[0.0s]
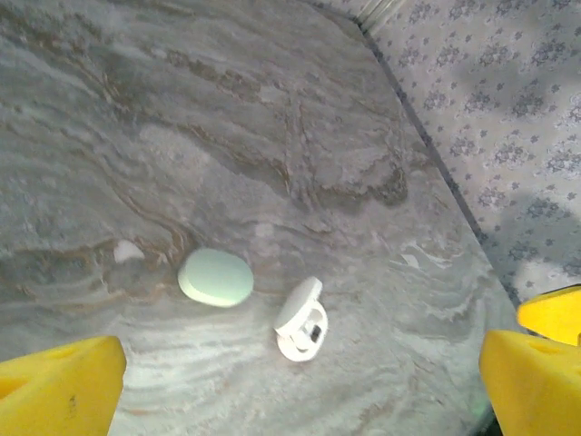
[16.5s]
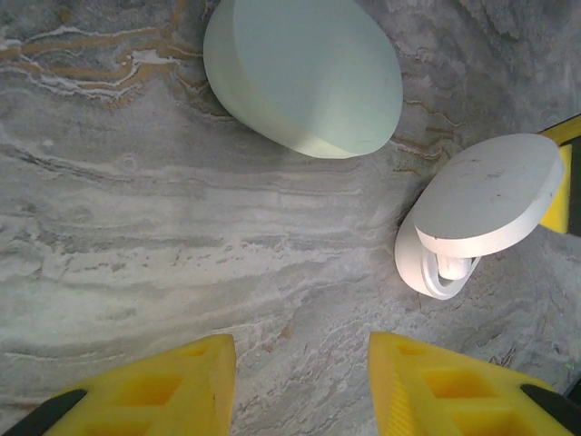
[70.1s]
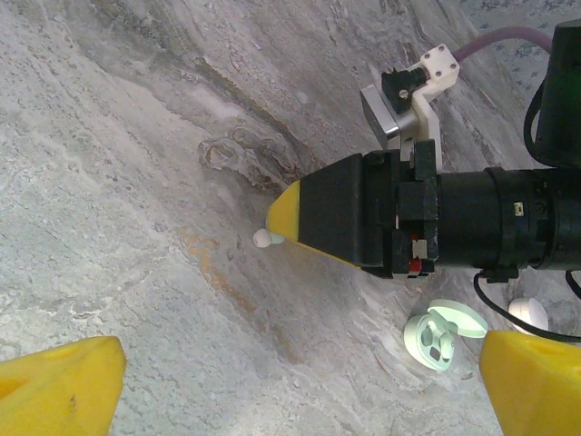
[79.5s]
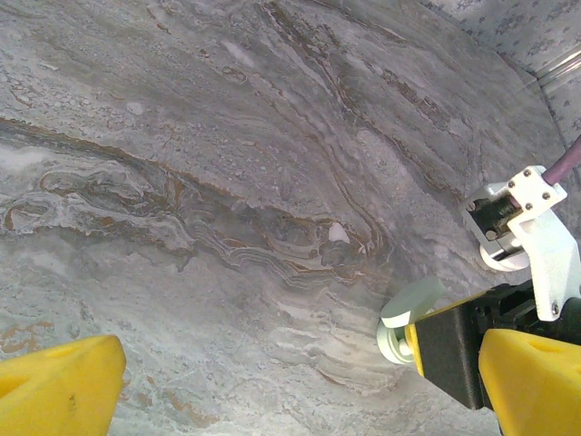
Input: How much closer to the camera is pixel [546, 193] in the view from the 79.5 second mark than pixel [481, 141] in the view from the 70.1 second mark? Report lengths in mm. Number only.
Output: 321
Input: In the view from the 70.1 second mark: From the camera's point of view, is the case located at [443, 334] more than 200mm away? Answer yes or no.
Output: yes
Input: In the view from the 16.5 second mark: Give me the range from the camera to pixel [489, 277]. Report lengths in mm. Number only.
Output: 201
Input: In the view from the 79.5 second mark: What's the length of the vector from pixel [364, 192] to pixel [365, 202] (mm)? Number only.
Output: 10
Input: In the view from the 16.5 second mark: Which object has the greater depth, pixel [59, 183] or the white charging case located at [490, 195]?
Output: white charging case located at [490, 195]
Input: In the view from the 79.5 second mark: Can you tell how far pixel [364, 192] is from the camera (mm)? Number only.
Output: 335
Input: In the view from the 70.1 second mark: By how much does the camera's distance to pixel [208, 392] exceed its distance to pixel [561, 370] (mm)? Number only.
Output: 140
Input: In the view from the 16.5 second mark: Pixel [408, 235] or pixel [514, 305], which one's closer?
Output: pixel [408, 235]
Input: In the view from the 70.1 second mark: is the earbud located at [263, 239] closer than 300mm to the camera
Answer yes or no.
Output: yes
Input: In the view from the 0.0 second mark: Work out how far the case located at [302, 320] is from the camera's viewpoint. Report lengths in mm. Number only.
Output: 279
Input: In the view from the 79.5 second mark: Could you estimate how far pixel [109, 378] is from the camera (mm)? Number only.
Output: 87
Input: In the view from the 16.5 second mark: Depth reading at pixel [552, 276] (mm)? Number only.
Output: 256
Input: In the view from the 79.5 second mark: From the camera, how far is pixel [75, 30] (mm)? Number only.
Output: 240
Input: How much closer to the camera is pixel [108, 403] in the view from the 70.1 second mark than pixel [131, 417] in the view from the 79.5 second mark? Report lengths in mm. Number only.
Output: 96
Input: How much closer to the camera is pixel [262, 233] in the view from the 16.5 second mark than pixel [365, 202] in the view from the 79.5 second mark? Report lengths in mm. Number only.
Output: 219
